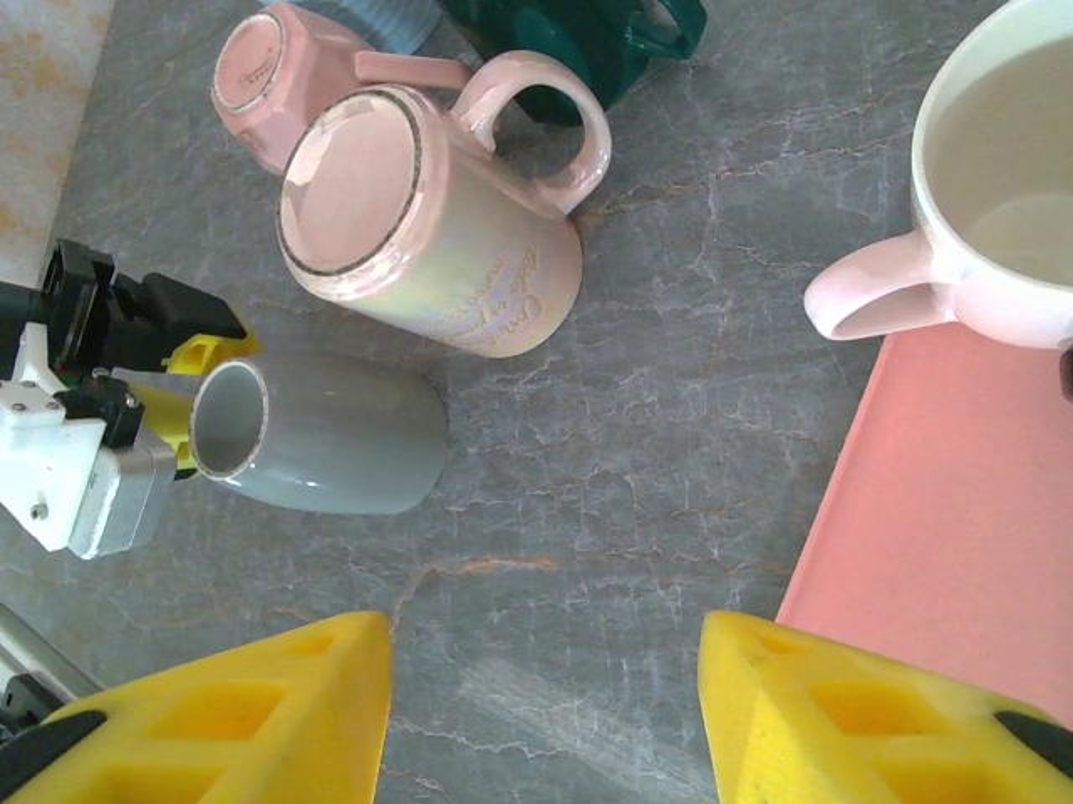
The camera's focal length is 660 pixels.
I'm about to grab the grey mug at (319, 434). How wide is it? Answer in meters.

0.07 m

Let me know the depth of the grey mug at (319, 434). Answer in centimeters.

28 cm

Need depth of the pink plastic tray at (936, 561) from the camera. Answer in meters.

0.23 m

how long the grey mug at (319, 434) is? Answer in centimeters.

12 cm

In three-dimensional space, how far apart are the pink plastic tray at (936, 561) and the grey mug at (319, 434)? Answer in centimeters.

24 cm

